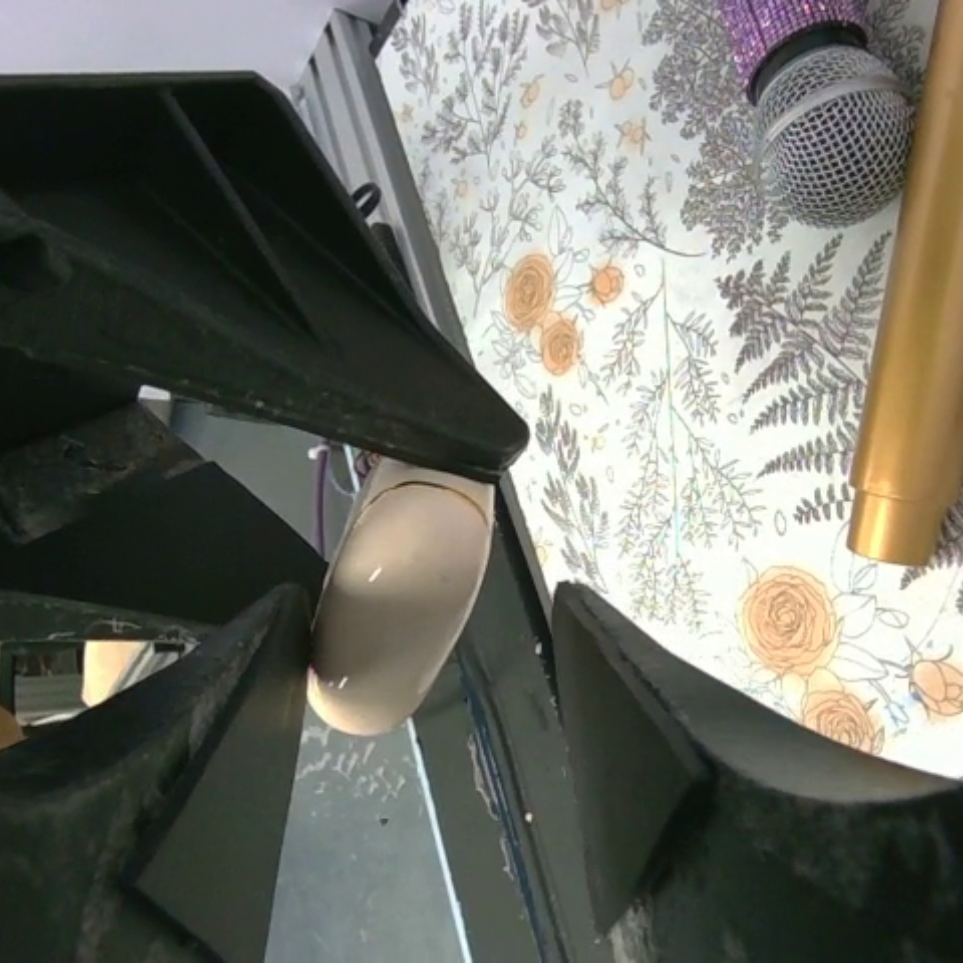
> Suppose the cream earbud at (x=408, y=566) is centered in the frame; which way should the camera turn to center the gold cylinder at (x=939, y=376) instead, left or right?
Right
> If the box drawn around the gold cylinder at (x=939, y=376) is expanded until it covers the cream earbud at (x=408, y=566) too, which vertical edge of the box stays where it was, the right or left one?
Right
